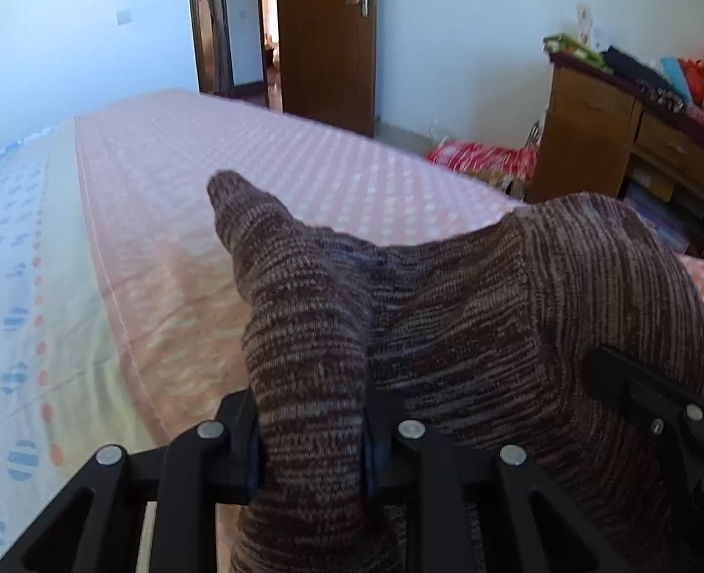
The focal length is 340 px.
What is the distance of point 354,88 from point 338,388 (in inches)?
89.71

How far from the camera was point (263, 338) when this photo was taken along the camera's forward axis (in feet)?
0.267

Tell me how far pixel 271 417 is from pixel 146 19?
7.460 ft

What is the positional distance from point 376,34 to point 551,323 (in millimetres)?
2154

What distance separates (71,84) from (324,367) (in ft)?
7.153

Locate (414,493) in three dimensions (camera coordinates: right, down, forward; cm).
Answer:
(1.3, 4.0, 5.7)

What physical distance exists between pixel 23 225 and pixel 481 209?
541 millimetres

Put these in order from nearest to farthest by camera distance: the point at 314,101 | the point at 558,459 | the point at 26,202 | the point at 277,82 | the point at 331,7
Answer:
1. the point at 558,459
2. the point at 26,202
3. the point at 331,7
4. the point at 314,101
5. the point at 277,82

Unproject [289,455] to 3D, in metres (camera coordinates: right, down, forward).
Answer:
(-0.013, 0.037, 0.066)

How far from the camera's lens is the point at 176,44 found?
1.470 m

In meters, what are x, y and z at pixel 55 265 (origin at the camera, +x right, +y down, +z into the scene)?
(-0.275, -0.019, 0.227)

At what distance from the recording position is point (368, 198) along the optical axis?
1.029 feet

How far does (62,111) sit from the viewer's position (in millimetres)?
1179

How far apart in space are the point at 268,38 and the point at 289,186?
4150mm

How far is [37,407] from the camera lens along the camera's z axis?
5.19 inches

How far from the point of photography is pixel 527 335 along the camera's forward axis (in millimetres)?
98

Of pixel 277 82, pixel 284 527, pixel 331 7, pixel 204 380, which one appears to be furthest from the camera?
pixel 277 82

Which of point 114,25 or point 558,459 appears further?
point 114,25

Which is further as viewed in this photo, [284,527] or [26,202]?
[26,202]

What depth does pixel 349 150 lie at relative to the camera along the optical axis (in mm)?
413

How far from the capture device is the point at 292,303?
86mm

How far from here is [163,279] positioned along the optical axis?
0.728 feet

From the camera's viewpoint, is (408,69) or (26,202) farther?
(408,69)
